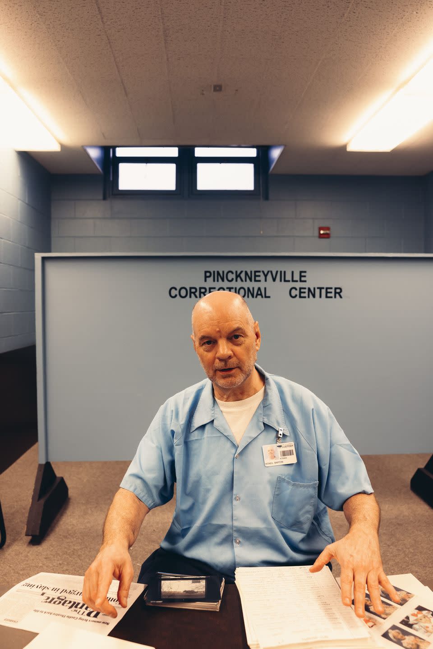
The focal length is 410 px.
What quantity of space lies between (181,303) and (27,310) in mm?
1972

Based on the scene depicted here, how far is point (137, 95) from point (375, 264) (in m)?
1.93

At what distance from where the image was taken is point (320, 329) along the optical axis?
2320mm

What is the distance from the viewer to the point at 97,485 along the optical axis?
113 inches

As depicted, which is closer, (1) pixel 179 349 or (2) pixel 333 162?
(1) pixel 179 349

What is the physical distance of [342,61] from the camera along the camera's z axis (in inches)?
94.7

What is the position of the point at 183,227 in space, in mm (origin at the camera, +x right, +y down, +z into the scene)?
(-349, -1018, 4336)

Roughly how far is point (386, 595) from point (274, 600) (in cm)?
21

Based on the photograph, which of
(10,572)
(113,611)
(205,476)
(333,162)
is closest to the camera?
(113,611)

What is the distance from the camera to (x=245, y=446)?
103 centimetres

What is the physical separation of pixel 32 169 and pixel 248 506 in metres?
3.80

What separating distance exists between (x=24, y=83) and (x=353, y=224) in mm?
3274

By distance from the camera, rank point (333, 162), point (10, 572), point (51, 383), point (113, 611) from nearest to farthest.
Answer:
point (113, 611) → point (10, 572) → point (51, 383) → point (333, 162)

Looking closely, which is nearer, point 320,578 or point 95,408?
point 320,578

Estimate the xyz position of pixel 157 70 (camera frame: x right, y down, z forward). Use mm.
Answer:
(-359, -1535, 2492)

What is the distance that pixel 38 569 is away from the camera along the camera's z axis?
1.93 meters

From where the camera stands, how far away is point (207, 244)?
4.36 metres

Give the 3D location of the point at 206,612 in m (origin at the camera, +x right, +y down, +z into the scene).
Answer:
(-0.02, 0.47, 0.67)

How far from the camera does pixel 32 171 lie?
3795 mm

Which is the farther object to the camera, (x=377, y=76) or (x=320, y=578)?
(x=377, y=76)

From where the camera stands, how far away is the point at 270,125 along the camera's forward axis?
3.28m

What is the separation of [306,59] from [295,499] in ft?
7.96

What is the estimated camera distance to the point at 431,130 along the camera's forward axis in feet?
10.9
